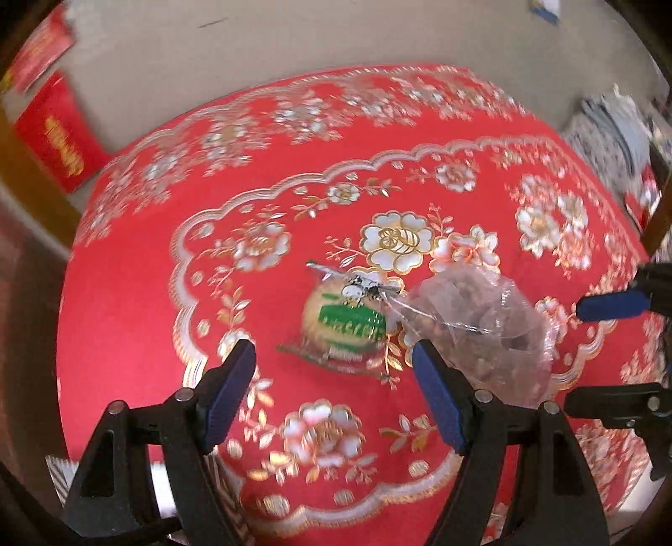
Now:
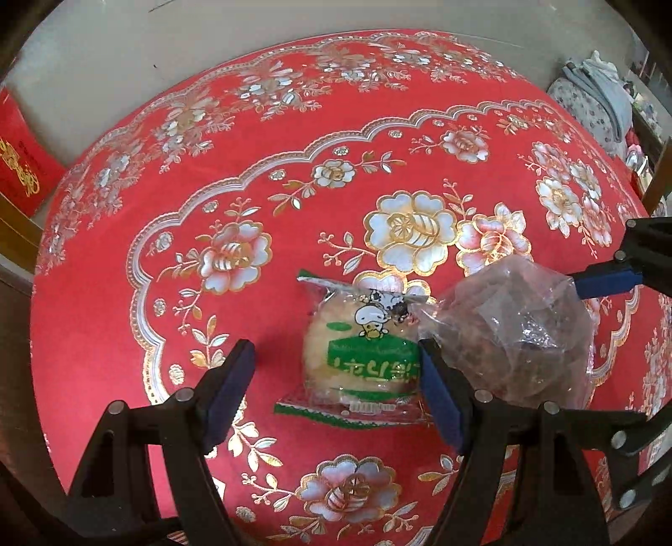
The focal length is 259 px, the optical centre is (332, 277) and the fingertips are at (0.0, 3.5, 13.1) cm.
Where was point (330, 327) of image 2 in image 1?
[324, 296]
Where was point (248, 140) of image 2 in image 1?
[279, 159]
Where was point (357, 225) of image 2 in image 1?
[355, 233]
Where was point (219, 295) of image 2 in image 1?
[246, 273]
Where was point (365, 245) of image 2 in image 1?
[359, 248]
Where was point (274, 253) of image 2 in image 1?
[292, 247]
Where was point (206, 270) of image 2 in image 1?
[238, 254]
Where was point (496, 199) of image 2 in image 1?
[474, 222]
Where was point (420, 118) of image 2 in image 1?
[421, 152]
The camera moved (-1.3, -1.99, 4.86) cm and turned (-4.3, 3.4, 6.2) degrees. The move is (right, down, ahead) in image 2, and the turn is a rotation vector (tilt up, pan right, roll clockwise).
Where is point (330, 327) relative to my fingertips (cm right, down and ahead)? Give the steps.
In image 1: (324, 296)
Lens distortion: small
Corrected for the turn = (324, 296) rotated by (4.3, -3.4, -6.2) degrees = (310, 278)
Shift in y = 278 - 327 = -49 px
Pixels from centre = 278 - 277 = 1 px
Depth = (focal length · move down - pixels from centre · move ahead) / shift = (259 · (-1.99) - 1 · 4.86) / (-49) = (-515.41 - 4.86) / (-49) = -520.27 / (-49) = 10.6 cm
Right of the camera = (x - centre x) · depth / focal length = (330 - 332) · 10.6 / 259 = -0.1 cm
Down from the camera = (y - centre y) · depth / focal length = (327 - 277) · 10.6 / 259 = 2.0 cm
From the fingertips = (right, down, depth) - fingertips = (-0.1, 2.0, 10.6) - (0.0, 3.5, 13.1) = (-0.1, -1.5, -2.5) cm
Between the fingers? no
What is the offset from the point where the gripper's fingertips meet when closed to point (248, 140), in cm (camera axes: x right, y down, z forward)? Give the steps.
In image 1: (279, 159)
Lens distortion: too large to triangulate
Depth by eye ≈ 18.5 cm
Right of the camera ≈ -7.1 cm
Down from the camera ≈ -11.4 cm
From the fingertips = (right, down, depth) - fingertips = (-7.1, -11.4, 18.5) - (0.0, 3.5, 13.1) = (-7.1, -14.9, 5.4) cm
Between the fingers? no
